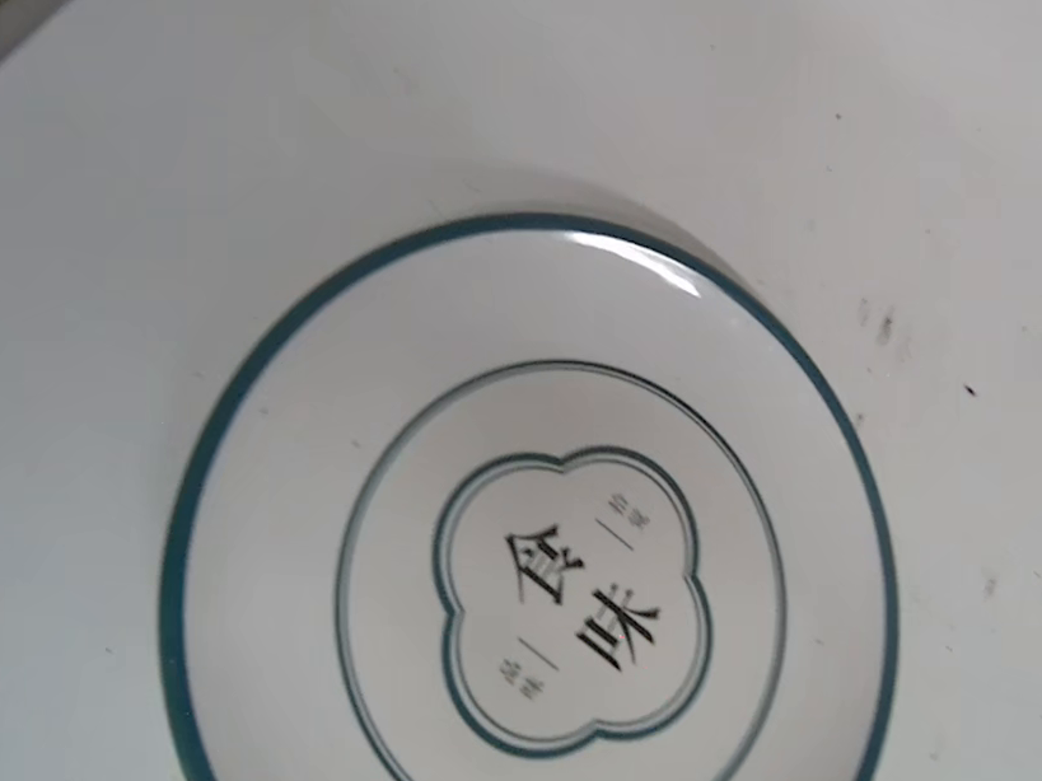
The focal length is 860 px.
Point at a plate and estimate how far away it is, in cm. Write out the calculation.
Position in the image: (528, 588)
Edges: (162, 623), (896, 623)
Span in pixels = 896 − 162 = 734 px
Actual span ≈ 18.1 cm
Distance from the camera = focal length × actual span / span in pixels = 860 × 18.1 / 734 = 21.2 cm
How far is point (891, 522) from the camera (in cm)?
26.3
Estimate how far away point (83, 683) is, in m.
0.19
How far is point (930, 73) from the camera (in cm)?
31.4
